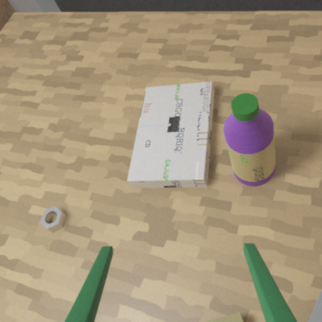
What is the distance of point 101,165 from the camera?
589 mm

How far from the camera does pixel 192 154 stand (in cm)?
51.8

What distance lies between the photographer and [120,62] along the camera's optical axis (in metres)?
0.706

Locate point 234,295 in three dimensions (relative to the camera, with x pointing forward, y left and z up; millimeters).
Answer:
(428, -89, -163)

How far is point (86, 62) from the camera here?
29.02 inches

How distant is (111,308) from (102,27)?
57.8 cm

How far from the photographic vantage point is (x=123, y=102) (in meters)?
0.648

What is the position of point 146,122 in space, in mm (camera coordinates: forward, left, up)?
(575, 23, 62)

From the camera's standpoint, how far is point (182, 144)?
533 millimetres

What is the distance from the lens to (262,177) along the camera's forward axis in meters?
0.472

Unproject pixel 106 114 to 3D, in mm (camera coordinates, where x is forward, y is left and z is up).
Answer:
(646, 98, 84)

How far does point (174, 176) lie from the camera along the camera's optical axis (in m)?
0.509

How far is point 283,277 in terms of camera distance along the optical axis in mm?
422

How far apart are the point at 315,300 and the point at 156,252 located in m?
0.204
